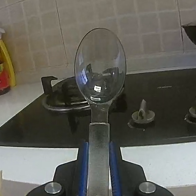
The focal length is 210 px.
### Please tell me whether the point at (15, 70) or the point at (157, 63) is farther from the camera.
Looking at the point at (15, 70) and the point at (157, 63), the one further back is the point at (15, 70).

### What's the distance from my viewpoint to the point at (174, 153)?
The distance between the lens and the point at (174, 153) is 0.265m.

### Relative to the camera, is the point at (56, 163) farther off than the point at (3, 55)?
nope

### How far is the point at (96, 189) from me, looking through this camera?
Relative to the camera, the point at (96, 189) sits at a depth of 0.110m.

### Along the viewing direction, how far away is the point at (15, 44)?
Measured from the camera, the point at (15, 44) is 0.843m away.

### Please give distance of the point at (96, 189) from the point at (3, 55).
The estimated distance from the point at (3, 55) to the point at (96, 189) is 0.819m.

